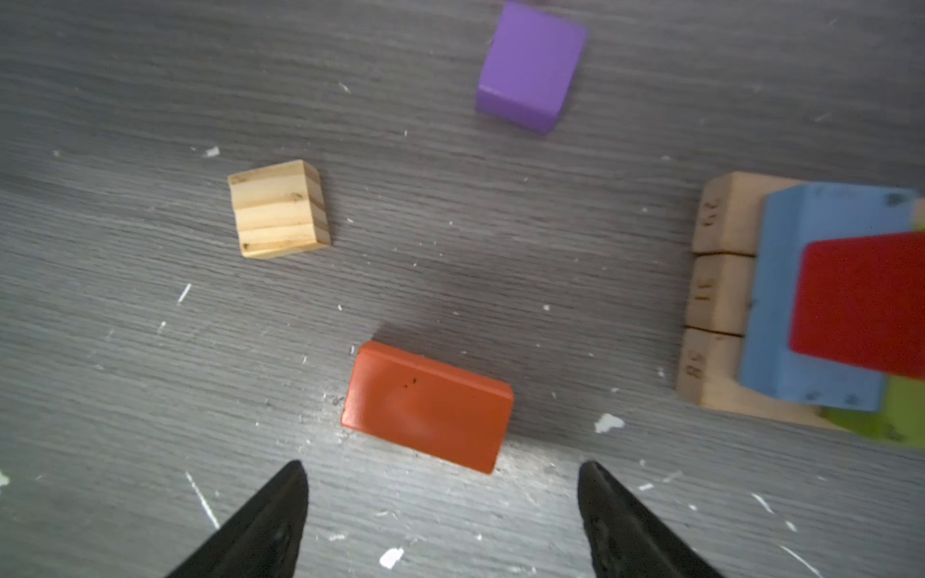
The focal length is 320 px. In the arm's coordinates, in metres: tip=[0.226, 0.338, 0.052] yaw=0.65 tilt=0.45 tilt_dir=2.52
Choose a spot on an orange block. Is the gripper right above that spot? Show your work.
Orange block: pixel (427, 405)
Where the gripper would land: (450, 434)
Error right in the image ≈ -0.009 m
Error up in the image ≈ 0.010 m
Image right, in the arm's axes = (cos(yaw), sin(yaw)) = (cos(0.65), sin(0.65)) = (0.796, 0.605)
Image up, in the arm's axes = (-sin(yaw), cos(yaw)) = (-0.605, 0.796)
Move = error right × image right + error up × image up = -0.009 × (0.796, 0.605) + 0.010 × (-0.605, 0.796) = (-0.013, 0.003) m
New position = tip + move = (0.226, 0.338) + (-0.013, 0.003) = (0.213, 0.341) m
Length of the move = √((-0.013)² + 0.003²) = 0.013 m
Lined up (within 0.02 m)? 0.013 < 0.02, so yes
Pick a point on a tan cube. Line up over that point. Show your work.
Tan cube: pixel (280, 208)
Where the gripper would land: (450, 434)
Error right in the image ≈ -0.062 m
Error up in the image ≈ 0.079 m
Image right, in the arm's axes = (cos(yaw), sin(yaw)) = (cos(0.65), sin(0.65)) = (0.796, 0.605)
Image up, in the arm's axes = (-sin(yaw), cos(yaw)) = (-0.605, 0.796)
Move = error right × image right + error up × image up = -0.062 × (0.796, 0.605) + 0.079 × (-0.605, 0.796) = (-0.097, 0.025) m
New position = tip + move = (0.226, 0.338) + (-0.097, 0.025) = (0.129, 0.363) m
Length of the move = √((-0.097)² + 0.025²) = 0.100 m
Already lined up (within 0.02 m)? 0.100 ≥ 0.02, so no
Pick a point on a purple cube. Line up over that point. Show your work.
Purple cube: pixel (531, 68)
Where the gripper would land: (450, 434)
Error right in the image ≈ 0.029 m
Error up in the image ≈ 0.120 m
Image right, in the arm's axes = (cos(yaw), sin(yaw)) = (cos(0.65), sin(0.65)) = (0.796, 0.605)
Image up, in the arm's axes = (-sin(yaw), cos(yaw)) = (-0.605, 0.796)
Move = error right × image right + error up × image up = 0.029 × (0.796, 0.605) + 0.120 × (-0.605, 0.796) = (-0.050, 0.113) m
New position = tip + move = (0.226, 0.338) + (-0.050, 0.113) = (0.176, 0.451) m
Length of the move = √((-0.050)² + 0.113²) = 0.124 m
Already lined up (within 0.02 m)? 0.124 ≥ 0.02, so no
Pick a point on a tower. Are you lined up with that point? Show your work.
Tower: pixel (776, 326)
Where the gripper would land: (450, 434)
Error right in the image ≈ 0.101 m
Error up in the image ≈ 0.040 m
Image right, in the arm's axes = (cos(yaw), sin(yaw)) = (cos(0.65), sin(0.65)) = (0.796, 0.605)
Image up, in the arm's axes = (-sin(yaw), cos(yaw)) = (-0.605, 0.796)
Move = error right × image right + error up × image up = 0.101 × (0.796, 0.605) + 0.040 × (-0.605, 0.796) = (0.056, 0.093) m
New position = tip + move = (0.226, 0.338) + (0.056, 0.093) = (0.282, 0.431) m
Length of the move = √(0.056² + 0.093²) = 0.109 m
Lined up (within 0.02 m)? 0.109 ≥ 0.02, so no
